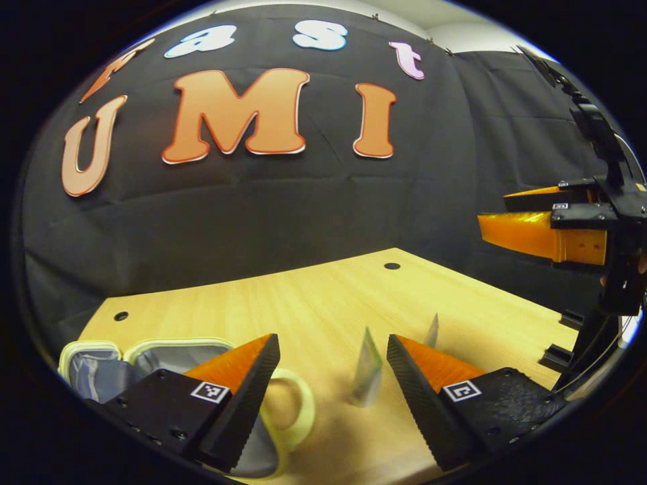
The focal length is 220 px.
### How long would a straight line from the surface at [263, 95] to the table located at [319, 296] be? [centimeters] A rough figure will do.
Approx. 63 cm.

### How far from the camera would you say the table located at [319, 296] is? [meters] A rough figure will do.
Approx. 0.53 m.

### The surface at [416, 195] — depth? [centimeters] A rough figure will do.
Approx. 73 cm.

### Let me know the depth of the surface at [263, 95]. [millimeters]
Approx. 440 mm.

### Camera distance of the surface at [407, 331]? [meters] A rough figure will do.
Approx. 0.37 m.

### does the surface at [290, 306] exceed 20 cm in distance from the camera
Yes.

